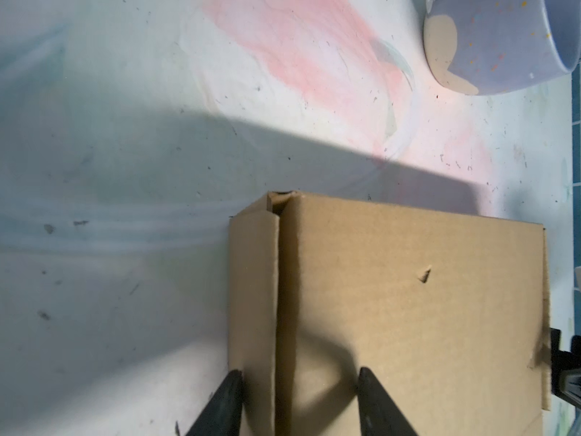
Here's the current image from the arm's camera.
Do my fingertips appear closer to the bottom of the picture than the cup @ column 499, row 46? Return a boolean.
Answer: True
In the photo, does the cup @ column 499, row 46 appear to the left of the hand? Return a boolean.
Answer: False
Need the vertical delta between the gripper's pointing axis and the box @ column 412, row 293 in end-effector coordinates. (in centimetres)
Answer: up 1.2
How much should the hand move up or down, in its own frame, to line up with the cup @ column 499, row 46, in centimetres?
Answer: up 11.9
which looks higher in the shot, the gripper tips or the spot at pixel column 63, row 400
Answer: The gripper tips
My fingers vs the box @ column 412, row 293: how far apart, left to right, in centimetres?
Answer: right 5.4
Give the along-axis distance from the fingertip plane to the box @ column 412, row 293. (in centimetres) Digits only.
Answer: 2.9
